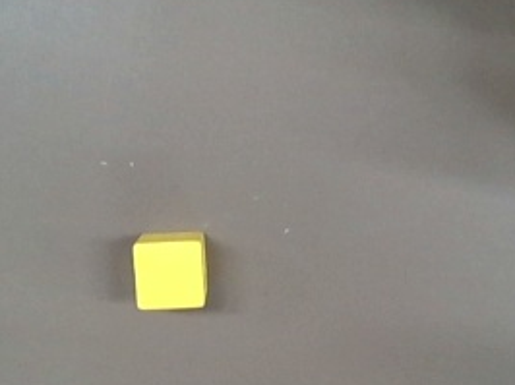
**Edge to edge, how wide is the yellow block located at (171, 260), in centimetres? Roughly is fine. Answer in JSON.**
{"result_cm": 5}

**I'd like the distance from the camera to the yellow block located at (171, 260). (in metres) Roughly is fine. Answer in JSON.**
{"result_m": 0.54}

